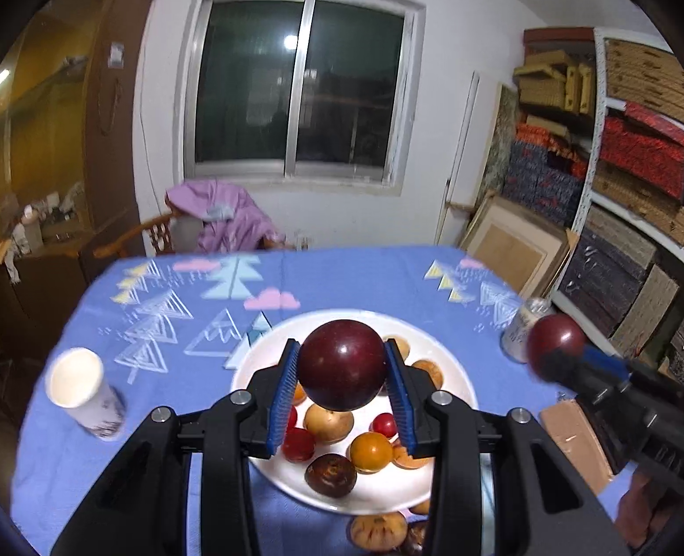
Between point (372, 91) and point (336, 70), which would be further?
point (372, 91)

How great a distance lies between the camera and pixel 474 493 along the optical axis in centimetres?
4.1

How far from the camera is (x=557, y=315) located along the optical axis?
116 mm

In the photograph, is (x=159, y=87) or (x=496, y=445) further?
(x=159, y=87)

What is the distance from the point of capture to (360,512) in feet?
0.474

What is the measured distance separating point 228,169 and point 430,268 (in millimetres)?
1152

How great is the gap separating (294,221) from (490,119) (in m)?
1.250

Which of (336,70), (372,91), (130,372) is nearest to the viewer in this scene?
(130,372)

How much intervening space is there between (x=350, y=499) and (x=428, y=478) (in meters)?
0.074

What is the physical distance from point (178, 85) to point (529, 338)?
1.447 metres

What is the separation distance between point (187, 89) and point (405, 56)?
1.128 meters

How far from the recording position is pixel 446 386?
0.934ft

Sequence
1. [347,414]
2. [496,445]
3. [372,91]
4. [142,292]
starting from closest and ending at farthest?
[496,445], [347,414], [142,292], [372,91]

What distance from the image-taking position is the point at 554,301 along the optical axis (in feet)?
3.369

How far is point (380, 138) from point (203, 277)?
1.244 metres

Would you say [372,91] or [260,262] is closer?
[260,262]

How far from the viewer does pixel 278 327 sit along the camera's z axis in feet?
1.033

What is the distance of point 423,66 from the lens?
1.013 metres

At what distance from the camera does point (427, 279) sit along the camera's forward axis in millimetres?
523

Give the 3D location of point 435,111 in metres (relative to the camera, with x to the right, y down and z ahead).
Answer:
(0.492, -0.873, 1.159)

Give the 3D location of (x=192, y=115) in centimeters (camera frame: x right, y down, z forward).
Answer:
(-74.1, -80.7, 101.4)

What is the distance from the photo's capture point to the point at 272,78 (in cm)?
103.6

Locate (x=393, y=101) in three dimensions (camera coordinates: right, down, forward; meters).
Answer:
(0.277, -0.943, 1.205)
